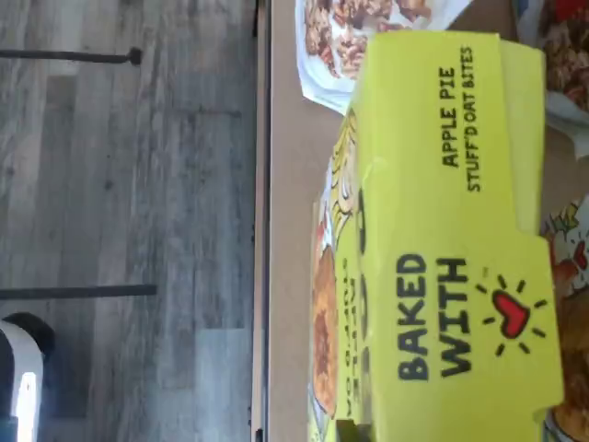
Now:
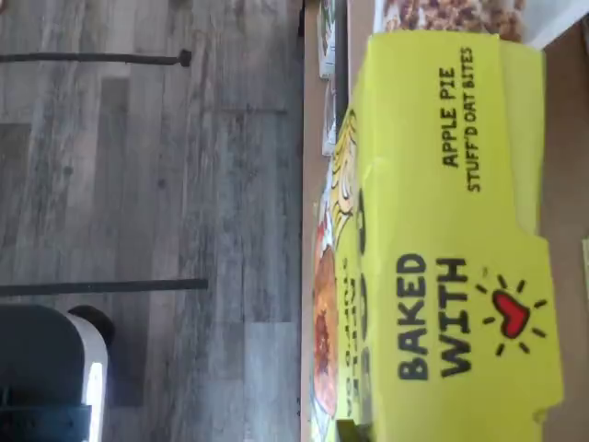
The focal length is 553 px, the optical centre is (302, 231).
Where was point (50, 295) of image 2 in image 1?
out of view
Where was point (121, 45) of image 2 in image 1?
[67, 42]
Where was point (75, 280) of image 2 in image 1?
[16, 286]
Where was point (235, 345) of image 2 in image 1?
[185, 353]
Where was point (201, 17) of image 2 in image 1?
[152, 15]
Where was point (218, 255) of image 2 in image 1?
[168, 260]
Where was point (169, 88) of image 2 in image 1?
[118, 87]
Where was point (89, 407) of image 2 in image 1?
[16, 421]
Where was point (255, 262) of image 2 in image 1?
[207, 267]
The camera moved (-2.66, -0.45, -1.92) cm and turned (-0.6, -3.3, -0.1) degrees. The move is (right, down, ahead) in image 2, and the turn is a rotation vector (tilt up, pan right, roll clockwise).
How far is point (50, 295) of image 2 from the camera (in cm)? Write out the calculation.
In image 1: out of view, so can't triangulate
Estimated depth ≈ 100.7 cm
